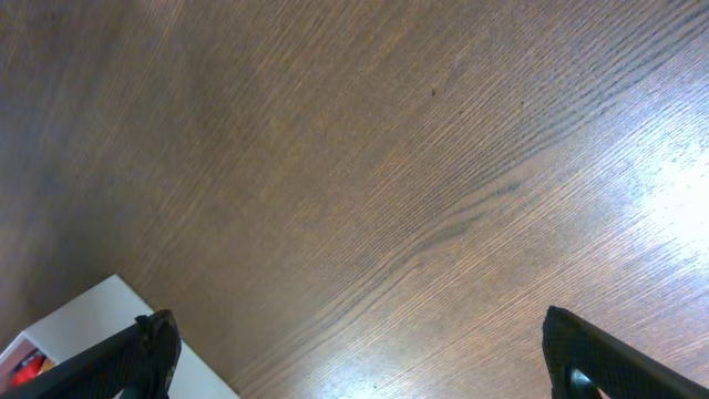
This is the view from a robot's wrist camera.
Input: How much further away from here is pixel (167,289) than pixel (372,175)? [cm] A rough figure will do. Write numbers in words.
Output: Eight centimetres.
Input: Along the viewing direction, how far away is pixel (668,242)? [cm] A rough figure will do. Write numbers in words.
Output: Twenty-five centimetres.
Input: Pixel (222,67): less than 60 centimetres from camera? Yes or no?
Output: Yes.
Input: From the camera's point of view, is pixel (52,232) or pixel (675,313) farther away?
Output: Pixel (52,232).
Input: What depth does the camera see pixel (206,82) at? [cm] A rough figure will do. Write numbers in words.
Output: Twenty-nine centimetres.
